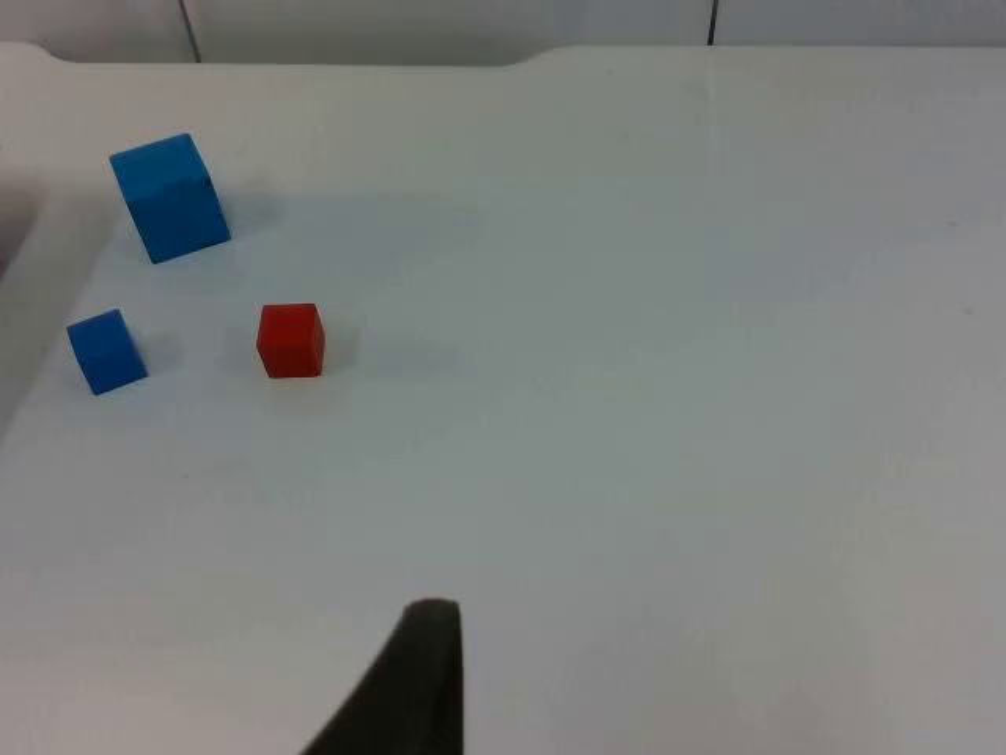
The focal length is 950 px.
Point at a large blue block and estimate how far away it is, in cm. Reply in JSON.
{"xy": [170, 195], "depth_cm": 56.2}
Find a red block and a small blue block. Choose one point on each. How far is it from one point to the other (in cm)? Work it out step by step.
Red block: pixel (291, 340), depth: about 50.7 cm
Small blue block: pixel (109, 351), depth: about 50.7 cm
Gap across the image: about 9.5 cm
Depth gap = 50.7 - 50.7 = 0.0 cm
Total distance = sqrt(gap across the image^2 + depth gap^2) = sqrt(9.5^2 + 0.0^2) = 9.5 cm
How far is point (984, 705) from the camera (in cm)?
39.0
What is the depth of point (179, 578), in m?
0.45
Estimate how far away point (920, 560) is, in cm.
43.5
